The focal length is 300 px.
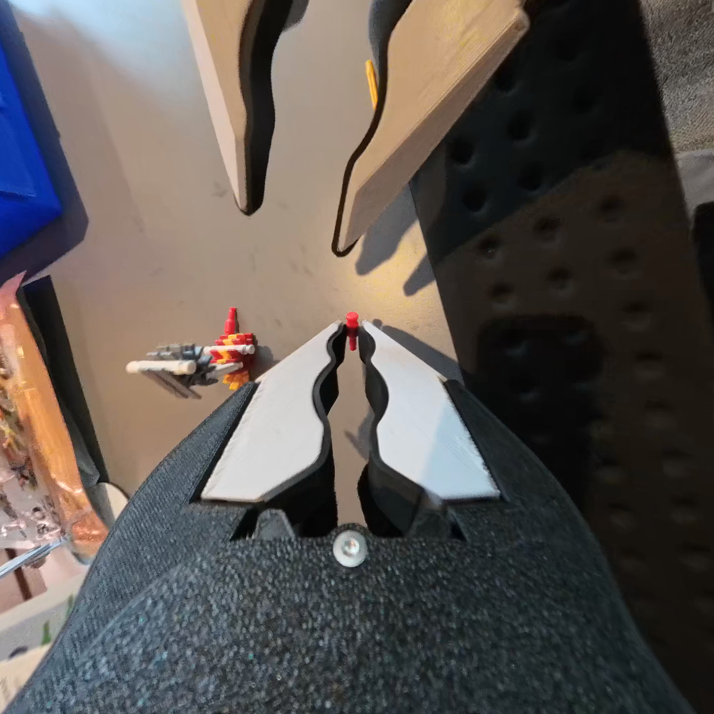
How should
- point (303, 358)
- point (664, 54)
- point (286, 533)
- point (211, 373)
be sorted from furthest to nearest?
point (664, 54) → point (211, 373) → point (303, 358) → point (286, 533)

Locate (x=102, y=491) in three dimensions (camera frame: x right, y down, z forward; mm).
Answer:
(-226, 120, 266)

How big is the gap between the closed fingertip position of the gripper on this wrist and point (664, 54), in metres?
1.06

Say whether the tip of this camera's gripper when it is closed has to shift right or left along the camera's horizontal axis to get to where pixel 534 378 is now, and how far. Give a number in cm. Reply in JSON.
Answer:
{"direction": "right", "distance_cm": 8.2}

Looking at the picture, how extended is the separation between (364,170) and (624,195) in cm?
11.5

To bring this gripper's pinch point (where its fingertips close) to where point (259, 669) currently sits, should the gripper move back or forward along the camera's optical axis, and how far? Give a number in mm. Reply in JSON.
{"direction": "back", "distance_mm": 112}

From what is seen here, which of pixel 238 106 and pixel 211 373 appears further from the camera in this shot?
pixel 211 373

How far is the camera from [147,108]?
0.20 m

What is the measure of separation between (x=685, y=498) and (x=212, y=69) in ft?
0.73

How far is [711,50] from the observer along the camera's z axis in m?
0.64

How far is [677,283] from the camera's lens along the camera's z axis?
0.12 meters

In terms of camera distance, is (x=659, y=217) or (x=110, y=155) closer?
(x=659, y=217)

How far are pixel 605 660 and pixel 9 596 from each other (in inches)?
23.09

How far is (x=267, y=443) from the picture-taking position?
0.245ft

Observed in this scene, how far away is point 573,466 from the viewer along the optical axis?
13.8cm

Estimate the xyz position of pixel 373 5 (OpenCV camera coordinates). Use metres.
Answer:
(0.008, -0.172, 0.146)

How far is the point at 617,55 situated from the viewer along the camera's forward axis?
4.54 inches

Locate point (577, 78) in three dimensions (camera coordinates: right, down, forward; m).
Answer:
(0.088, -0.111, 0.119)

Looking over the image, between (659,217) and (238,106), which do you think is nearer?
(238,106)

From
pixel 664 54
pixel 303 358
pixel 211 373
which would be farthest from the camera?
pixel 664 54

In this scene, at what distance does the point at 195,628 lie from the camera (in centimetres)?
4.2

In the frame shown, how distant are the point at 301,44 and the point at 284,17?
135 millimetres

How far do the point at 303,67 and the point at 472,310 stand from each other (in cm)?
16.7

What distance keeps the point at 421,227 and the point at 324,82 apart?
0.329ft

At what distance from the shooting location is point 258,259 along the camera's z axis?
0.19m

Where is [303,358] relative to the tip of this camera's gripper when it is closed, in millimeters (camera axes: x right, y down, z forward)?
(-19, 16, -45)

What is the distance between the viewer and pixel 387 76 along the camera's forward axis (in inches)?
2.53
